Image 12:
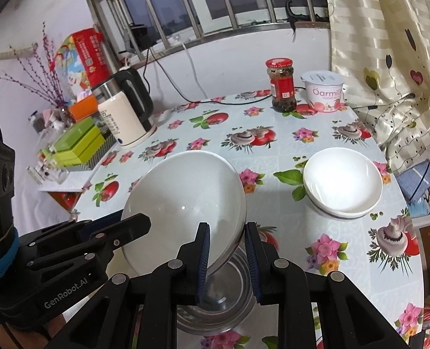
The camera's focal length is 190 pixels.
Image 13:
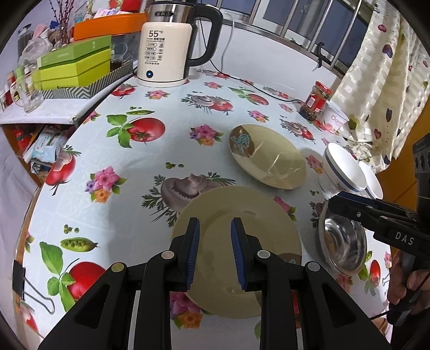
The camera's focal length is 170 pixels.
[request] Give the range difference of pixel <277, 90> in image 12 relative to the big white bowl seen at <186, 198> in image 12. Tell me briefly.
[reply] Pixel <277, 90> in image 12 sits 21.7 centimeters further back.
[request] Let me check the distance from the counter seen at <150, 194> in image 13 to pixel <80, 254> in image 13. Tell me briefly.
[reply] Just about 11.8 centimeters.
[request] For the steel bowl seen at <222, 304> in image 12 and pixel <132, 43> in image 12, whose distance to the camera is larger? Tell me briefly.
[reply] It would be pixel <132, 43> in image 12.
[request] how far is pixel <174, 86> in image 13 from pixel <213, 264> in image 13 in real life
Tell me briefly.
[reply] Best guess: 41.5 centimeters.
